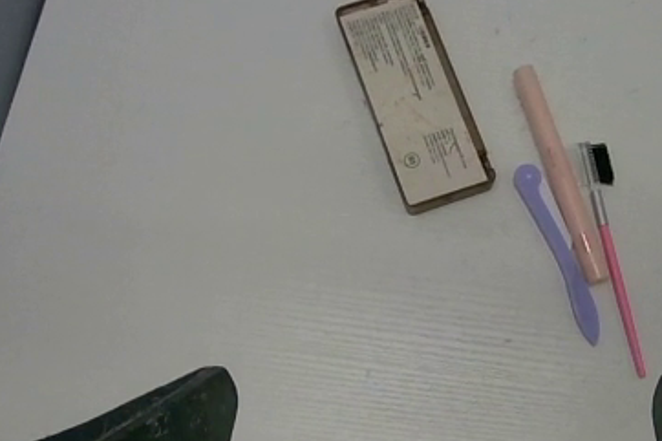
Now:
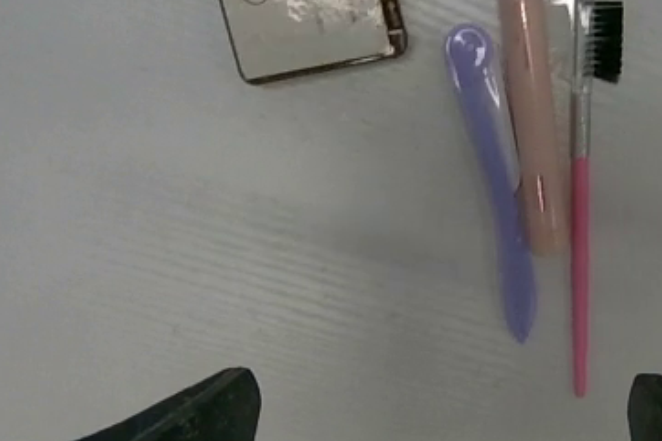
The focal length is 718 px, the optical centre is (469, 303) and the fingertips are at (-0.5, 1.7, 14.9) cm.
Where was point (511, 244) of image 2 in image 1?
[574, 283]
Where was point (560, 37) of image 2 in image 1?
[576, 164]
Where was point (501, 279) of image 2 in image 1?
[573, 306]
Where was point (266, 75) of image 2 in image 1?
[420, 202]
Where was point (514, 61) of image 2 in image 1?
[553, 177]
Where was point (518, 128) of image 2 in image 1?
[564, 213]
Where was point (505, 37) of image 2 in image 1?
[546, 167]
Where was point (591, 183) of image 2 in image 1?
[613, 239]
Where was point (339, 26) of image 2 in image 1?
[457, 171]
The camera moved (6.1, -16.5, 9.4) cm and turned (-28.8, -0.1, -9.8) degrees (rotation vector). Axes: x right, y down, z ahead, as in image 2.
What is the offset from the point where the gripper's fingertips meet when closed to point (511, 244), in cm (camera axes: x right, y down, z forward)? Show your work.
In image 1: (574, 283)
Lens distortion: small
Without the rotation = (574, 283) rotated by (28.8, 0.1, 9.8) degrees = (628, -93)
Disparity in y = -93 - 244 = -337 px
Pixels from centre = -93 - 303 = -396 px
Depth = (focal length * move down - pixels from centre * move ahead) / disparity = (718 * (-16.5) - (-396) * 9.4) / (-337) = (-11847 - (-3722.4)) / (-337) = -8124.6 / (-337) = 24.1 cm
Right of the camera = (x - centre x) * depth / focal length = (511 - 469) * 24.1 / 718 = 1.4 cm
Down from the camera = (y - centre y) * depth / focal length = (244 - 303) * 24.1 / 718 = -2.0 cm
From the fingertips = (right, down, depth) - fingertips = (1.4, -2.0, 24.1) - (-0.5, 1.7, 14.9) = (1.9, -3.7, 9.2) cm
If I closed now, would that point be between the fingertips? no
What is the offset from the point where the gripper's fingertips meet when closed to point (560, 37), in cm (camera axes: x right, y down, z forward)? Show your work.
In image 1: (576, 164)
Lens distortion: small
Without the rotation = (576, 164) rotated by (28.8, 0.1, 9.8) degrees = (671, -262)
Disparity in y = -262 - 37 = -299 px
Pixels from centre = -262 - 303 = -565 px
Depth = (focal length * move down - pixels from centre * move ahead) / disparity = (718 * (-16.5) - (-565) * 9.4) / (-299) = (-11847 - (-5311)) / (-299) = -6536 / (-299) = 21.9 cm
Right of the camera = (x - centre x) * depth / focal length = (560 - 469) * 21.9 / 718 = 2.8 cm
Down from the camera = (y - centre y) * depth / focal length = (37 - 303) * 21.9 / 718 = -8.1 cm
From the fingertips = (right, down, depth) - fingertips = (2.8, -8.1, 21.9) - (-0.5, 1.7, 14.9) = (3.3, -9.8, 7.0) cm
If I closed now, would that point be between the fingertips? no
